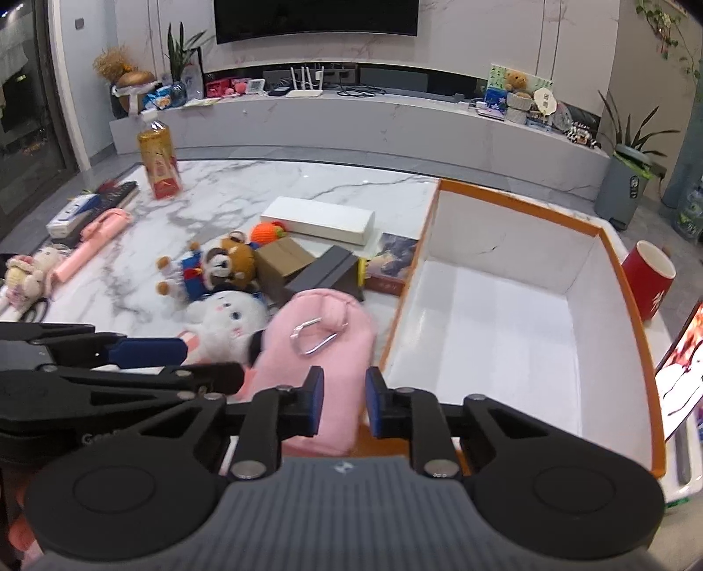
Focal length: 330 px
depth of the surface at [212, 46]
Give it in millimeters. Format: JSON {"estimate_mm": 1584}
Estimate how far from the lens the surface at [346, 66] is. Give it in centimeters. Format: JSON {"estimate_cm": 159.4}
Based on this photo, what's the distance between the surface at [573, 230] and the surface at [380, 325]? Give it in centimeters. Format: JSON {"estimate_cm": 26.1}
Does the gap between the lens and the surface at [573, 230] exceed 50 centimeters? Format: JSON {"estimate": false}
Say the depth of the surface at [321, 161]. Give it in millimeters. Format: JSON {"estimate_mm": 1643}
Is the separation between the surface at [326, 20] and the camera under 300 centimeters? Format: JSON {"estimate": true}
